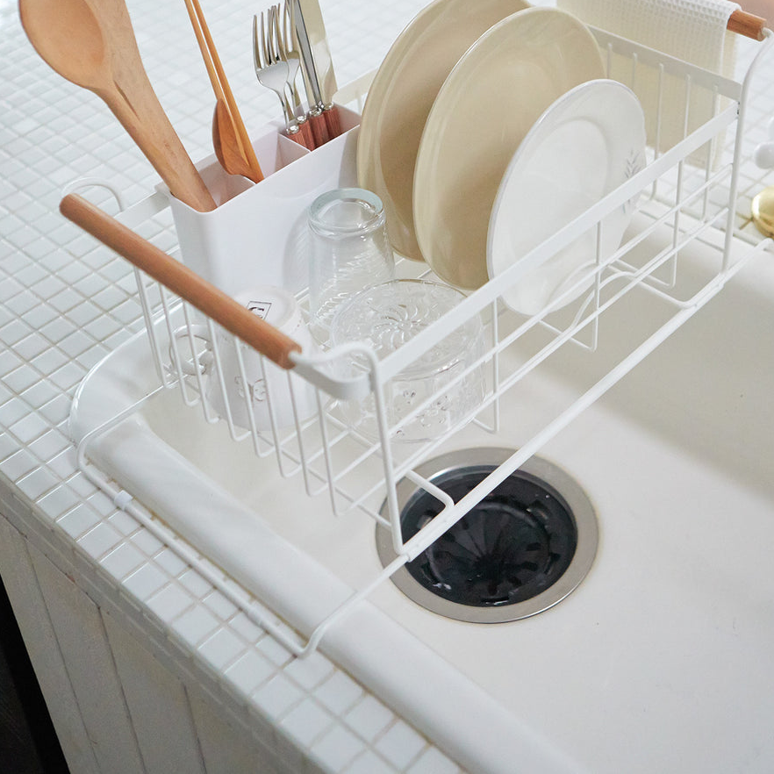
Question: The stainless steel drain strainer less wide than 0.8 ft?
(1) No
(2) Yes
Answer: (2) Yes

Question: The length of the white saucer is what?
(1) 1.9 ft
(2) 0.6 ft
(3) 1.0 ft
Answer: (2) 0.6 ft

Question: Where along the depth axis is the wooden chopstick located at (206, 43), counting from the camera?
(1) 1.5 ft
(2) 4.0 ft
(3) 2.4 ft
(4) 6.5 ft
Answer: (2) 4.0 ft

